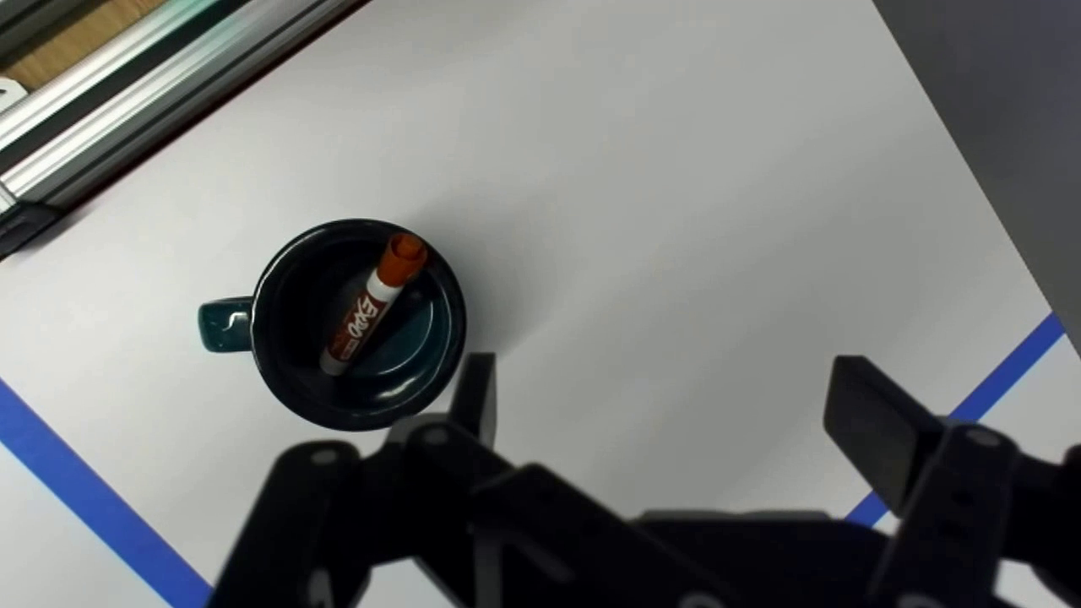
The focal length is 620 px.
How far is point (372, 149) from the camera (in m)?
0.39
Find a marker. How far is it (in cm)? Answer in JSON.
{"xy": [371, 308], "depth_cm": 31.7}
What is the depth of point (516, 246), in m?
0.41
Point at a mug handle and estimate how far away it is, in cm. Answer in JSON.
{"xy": [227, 325], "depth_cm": 30.4}
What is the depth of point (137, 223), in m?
0.36
